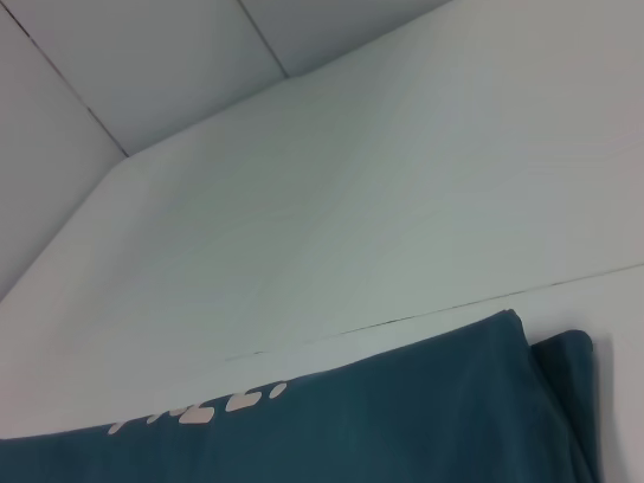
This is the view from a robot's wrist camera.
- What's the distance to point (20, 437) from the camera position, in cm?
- It's 64 centimetres away.
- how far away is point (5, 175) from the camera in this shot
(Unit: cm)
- I'd say 109 centimetres.
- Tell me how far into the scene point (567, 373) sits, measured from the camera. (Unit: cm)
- It's 36 centimetres away.
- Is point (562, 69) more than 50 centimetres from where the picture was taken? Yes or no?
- yes
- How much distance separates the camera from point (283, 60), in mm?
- Close to 1051 millimetres.
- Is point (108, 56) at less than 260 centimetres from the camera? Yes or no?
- yes
